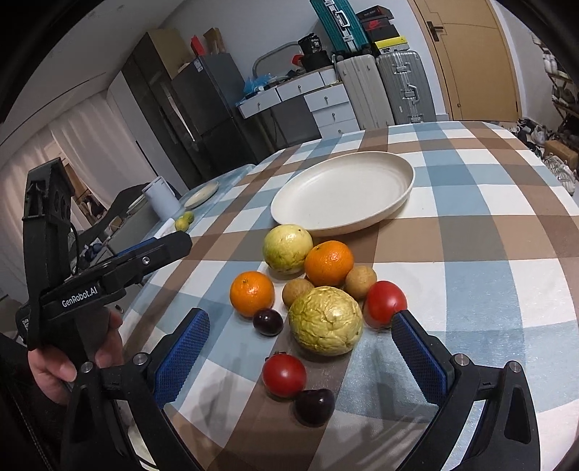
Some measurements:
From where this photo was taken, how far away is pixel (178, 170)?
Approximately 8.9 feet.

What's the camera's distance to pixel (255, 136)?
Approximately 6.9 feet.

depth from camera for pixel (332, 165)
Approximately 1.2 feet.

